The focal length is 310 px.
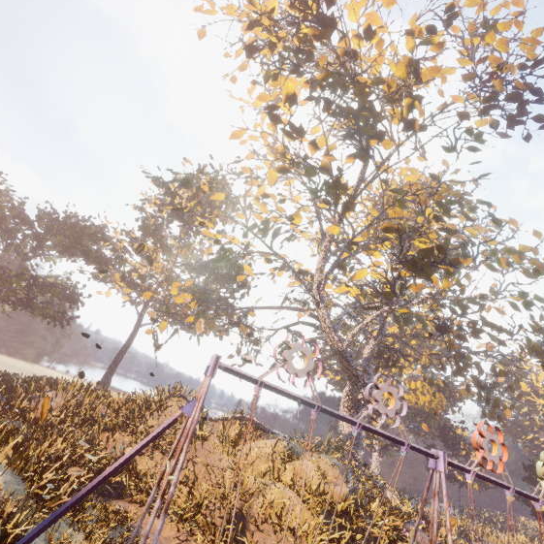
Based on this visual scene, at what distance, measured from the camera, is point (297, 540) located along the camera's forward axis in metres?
12.1

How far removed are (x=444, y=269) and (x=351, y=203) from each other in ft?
20.4

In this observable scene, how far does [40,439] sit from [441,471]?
1539cm

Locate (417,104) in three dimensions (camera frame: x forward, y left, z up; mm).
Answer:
(14475, -6778, 7892)

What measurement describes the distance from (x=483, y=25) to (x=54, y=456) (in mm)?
26172

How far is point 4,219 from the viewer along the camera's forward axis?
32.2m

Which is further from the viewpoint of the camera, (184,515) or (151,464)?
(151,464)

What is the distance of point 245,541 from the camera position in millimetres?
11830

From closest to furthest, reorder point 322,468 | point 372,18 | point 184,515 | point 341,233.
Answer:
point 184,515 → point 372,18 → point 322,468 → point 341,233

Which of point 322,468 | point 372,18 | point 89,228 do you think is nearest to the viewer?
point 372,18

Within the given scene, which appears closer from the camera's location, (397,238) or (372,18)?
(372,18)

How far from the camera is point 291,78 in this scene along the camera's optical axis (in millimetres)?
17086

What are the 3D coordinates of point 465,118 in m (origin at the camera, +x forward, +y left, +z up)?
(14.68, -9.09, 7.25)

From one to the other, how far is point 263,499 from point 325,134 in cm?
1765

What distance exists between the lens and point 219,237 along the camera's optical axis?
20553 millimetres

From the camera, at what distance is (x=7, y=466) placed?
1116 centimetres

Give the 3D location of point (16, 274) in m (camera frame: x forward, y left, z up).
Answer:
(31.15, 26.65, -0.24)

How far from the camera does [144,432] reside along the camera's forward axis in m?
18.0

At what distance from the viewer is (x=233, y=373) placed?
6255 millimetres

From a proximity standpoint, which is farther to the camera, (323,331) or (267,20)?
(323,331)

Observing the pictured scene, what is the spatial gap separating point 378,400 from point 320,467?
12815mm

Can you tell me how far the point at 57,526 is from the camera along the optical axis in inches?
405

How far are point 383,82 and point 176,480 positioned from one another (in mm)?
15307
